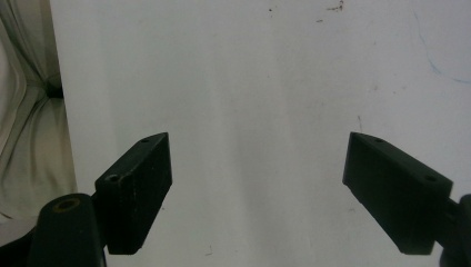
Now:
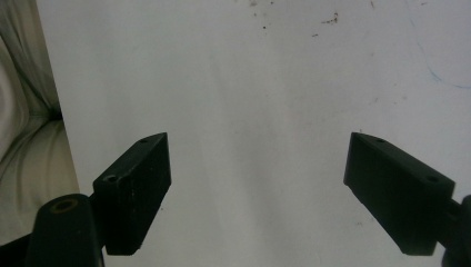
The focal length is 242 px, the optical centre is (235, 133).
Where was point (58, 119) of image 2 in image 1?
[56, 97]
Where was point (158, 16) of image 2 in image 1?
out of view
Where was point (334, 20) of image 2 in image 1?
[340, 8]
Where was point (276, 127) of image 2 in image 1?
[275, 108]
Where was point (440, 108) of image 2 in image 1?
[438, 100]
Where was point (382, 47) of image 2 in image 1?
[385, 37]
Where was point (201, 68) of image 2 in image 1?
[204, 45]
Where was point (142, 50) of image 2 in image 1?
[146, 23]
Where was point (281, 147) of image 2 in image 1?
[279, 128]
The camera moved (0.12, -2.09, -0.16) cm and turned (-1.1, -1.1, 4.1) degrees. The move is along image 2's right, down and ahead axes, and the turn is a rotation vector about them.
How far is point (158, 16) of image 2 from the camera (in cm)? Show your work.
Match in image 1: out of view, so can't triangulate
Estimated depth ~ 20.4 cm
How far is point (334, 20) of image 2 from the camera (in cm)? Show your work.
Match in image 1: (340, 8)
Lens distortion: small
With the camera's turn undone = (340, 8) rotated by (1.1, 1.1, -4.1) degrees = (337, -7)
Shift in y = -7 - 20 = -27 px
Pixels from centre = -7 - 133 = -140 px
Depth = (focal length * move down - pixels from centre * move ahead) / shift = (242 * (-2.09) - (-140) * (-0.16)) / (-27) = (-505.78 - 22.4) / (-27) = -528.18 / (-27) = 19.6 cm
